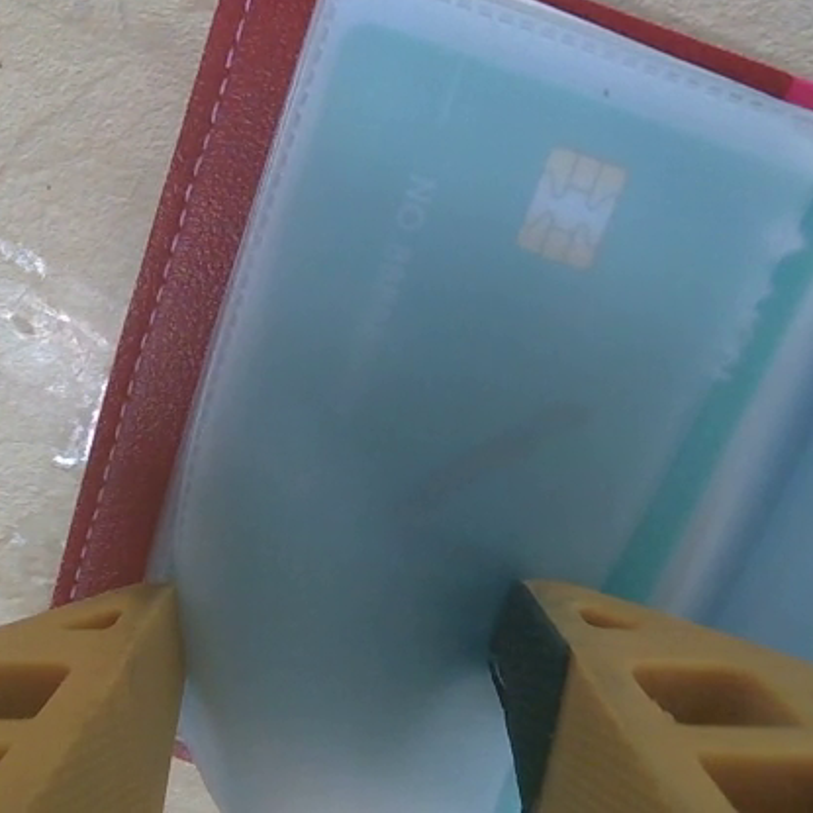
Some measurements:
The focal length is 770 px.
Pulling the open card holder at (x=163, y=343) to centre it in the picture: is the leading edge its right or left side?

Right.

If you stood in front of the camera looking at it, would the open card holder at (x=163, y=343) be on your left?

No.

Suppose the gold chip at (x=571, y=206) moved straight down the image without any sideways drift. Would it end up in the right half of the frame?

Yes.

